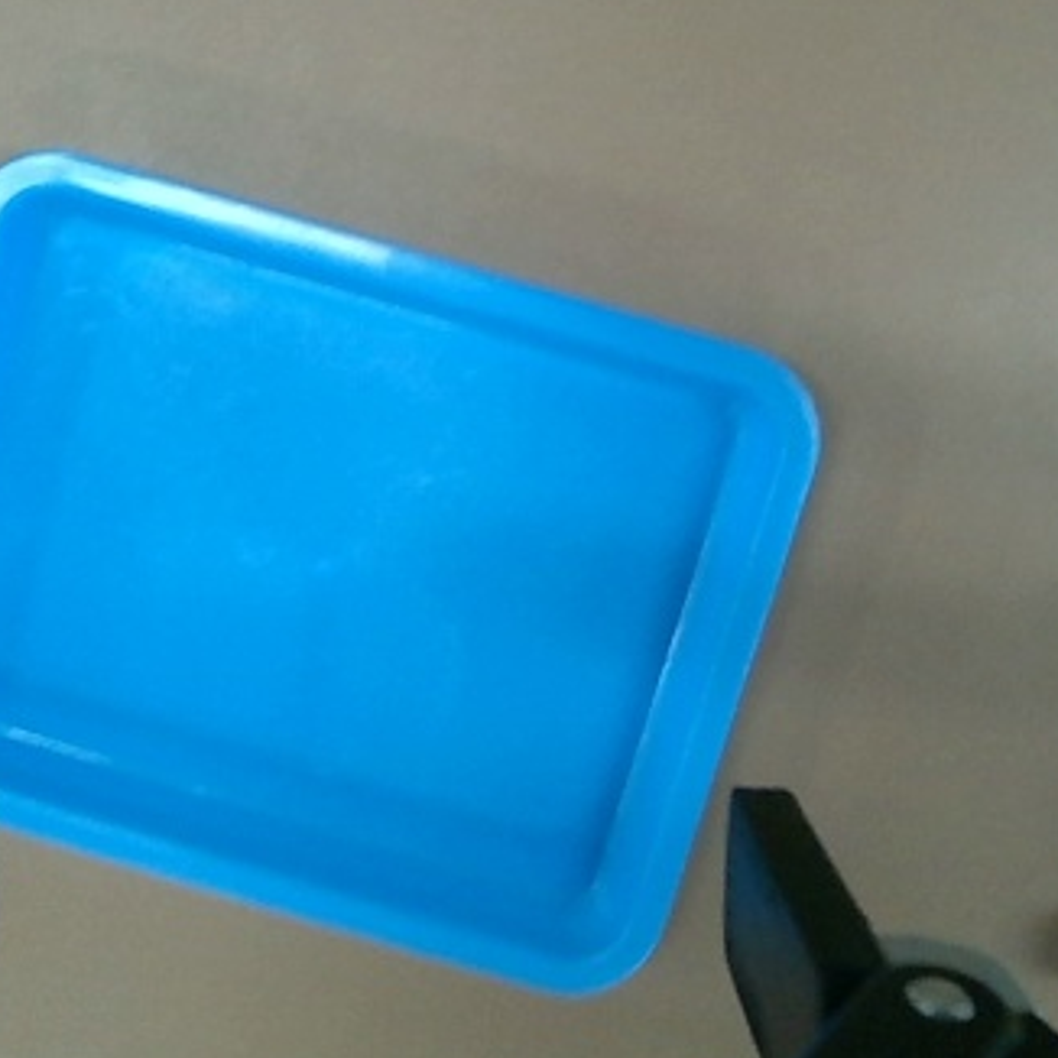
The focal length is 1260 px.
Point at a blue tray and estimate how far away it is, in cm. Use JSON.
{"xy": [329, 579], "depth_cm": 51.2}
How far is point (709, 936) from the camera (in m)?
0.52
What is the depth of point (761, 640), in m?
0.51
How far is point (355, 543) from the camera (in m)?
0.51
